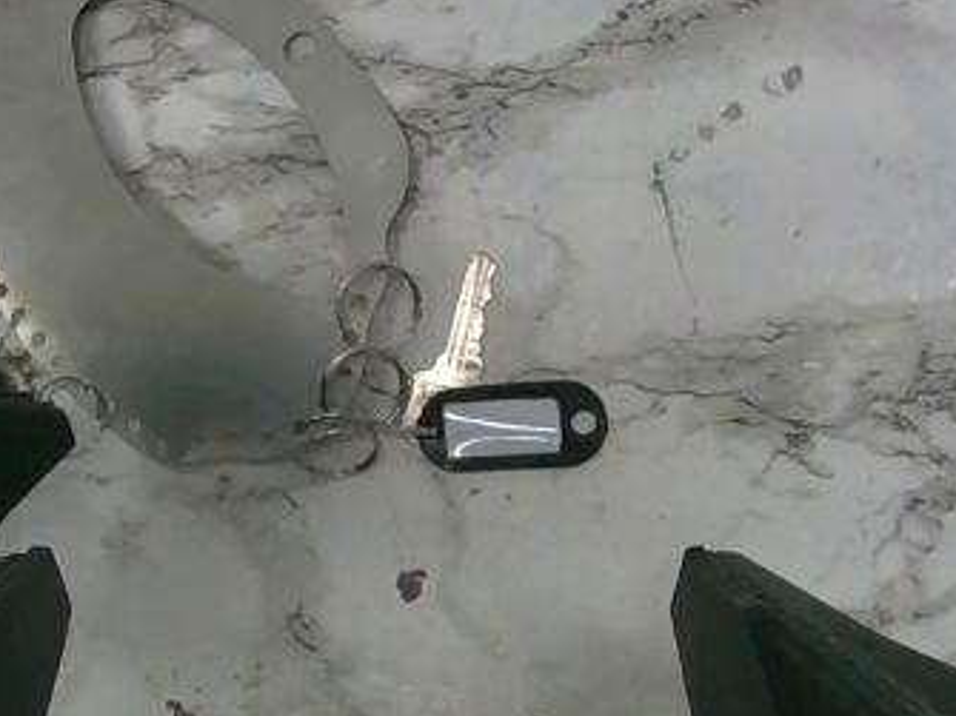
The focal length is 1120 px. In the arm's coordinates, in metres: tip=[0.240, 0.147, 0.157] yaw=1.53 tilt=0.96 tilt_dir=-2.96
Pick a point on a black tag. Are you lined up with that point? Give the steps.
Black tag: at (512, 426)
Spot straight below the gripper: (557, 538)
Offset right in the picture ≈ -0.010 m
Offset up in the picture ≈ 0.030 m
Picture right, in the arm's axes = (cos(yaw), sin(yaw)) = (cos(1.53), sin(1.53)) = (0.041, 0.999)
Picture up, in the arm's axes = (-sin(yaw), cos(yaw)) = (-0.999, 0.041)
Move = offset right × picture right + offset up × picture up = -0.010 × (0.041, 0.999) + 0.030 × (-0.999, 0.041) = (-0.030, -0.009) m
New position = tip + move = (0.240, 0.147) + (-0.030, -0.009) = (0.210, 0.138) m
Distance to move = √((-0.030)² + (-0.009)²) = 0.031 m
Lined up (within 0.02 m)? 0.031 ≥ 0.02, so no
